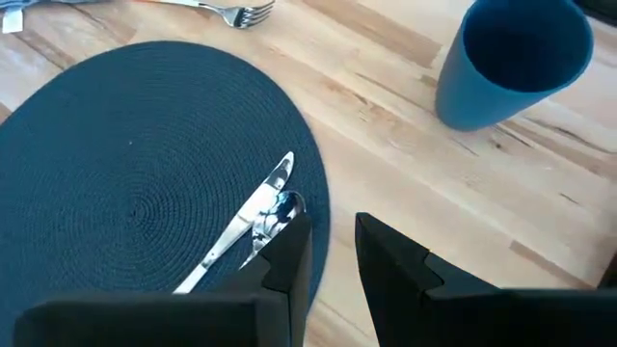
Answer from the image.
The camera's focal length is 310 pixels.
Quick check: fingertips to the blue cup, along the approach axis, how far? In centimetres, please. Round it.
Answer:
~17 cm
Which way should I jog the tool to line it up with the knife, left or right?
Answer:
left
Current distance from fingertips to the spoon? In centimetres, please. Round it.
Answer:
~18 cm
what correction lines the end effector up with the fork located at (x=243, y=17)? horizontal and vertical
In centimetres, please. Round it.
Answer:
left: 8 cm, up: 10 cm
How far left or right of the fingertips is the blue cup? In centimetres, please. Round it.
Answer:
right: 16 cm
Along the gripper's forward direction, how far do the fingertips have left to the fork located at (x=243, y=17)? In centimetres, please. Round it.
Answer:
~28 cm
